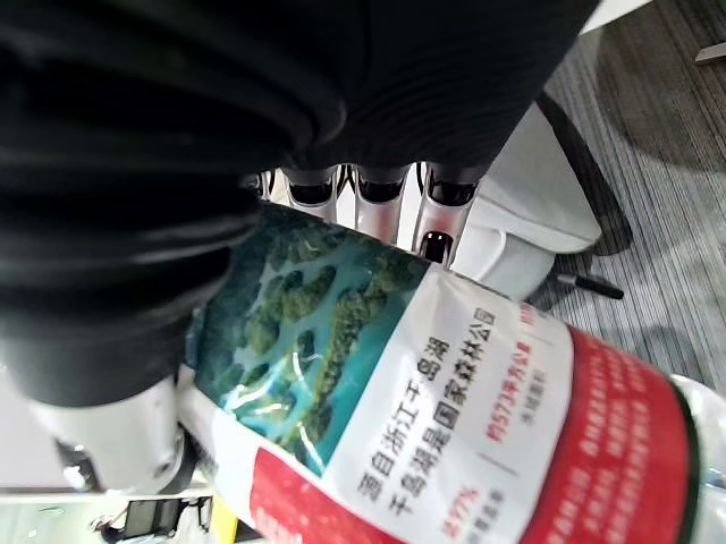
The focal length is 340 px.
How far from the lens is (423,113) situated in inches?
2.63

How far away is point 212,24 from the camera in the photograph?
0.127 ft

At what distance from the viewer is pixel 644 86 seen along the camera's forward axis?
0.574m

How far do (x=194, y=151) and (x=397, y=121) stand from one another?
4.1cm

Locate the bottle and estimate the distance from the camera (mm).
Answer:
[454,421], 62 mm

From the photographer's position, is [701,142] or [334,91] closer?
[334,91]

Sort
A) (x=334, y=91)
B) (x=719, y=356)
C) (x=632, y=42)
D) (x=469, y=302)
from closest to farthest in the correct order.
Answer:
(x=334, y=91) < (x=469, y=302) < (x=719, y=356) < (x=632, y=42)

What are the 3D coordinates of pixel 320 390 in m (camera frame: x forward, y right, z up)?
(0.066, -0.007, -0.020)

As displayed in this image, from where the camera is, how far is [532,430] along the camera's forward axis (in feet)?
0.203

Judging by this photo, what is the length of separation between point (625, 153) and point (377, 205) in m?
0.674

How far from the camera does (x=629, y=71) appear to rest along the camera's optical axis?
1.973 ft

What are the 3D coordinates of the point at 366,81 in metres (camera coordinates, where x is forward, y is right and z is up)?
(0.057, 0.002, 0.035)

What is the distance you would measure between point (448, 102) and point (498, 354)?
50 mm

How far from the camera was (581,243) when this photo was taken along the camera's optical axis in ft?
1.636

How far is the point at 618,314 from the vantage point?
1.838ft

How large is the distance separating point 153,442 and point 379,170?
0.305 feet

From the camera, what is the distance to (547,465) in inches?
2.31

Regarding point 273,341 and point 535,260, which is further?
point 535,260
